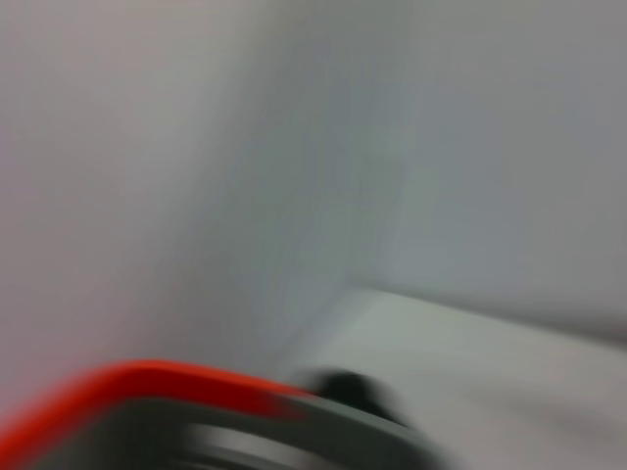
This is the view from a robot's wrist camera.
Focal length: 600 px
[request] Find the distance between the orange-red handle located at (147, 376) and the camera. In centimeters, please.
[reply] 39.2 cm
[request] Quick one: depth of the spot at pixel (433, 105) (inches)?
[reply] 29.4 in
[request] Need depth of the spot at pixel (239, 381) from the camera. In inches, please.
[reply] 14.9 in
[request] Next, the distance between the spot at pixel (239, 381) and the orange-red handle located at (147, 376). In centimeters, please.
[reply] 6.3 cm
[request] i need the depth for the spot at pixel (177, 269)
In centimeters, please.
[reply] 48.4 cm
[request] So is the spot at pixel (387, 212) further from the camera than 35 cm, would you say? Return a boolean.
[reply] true
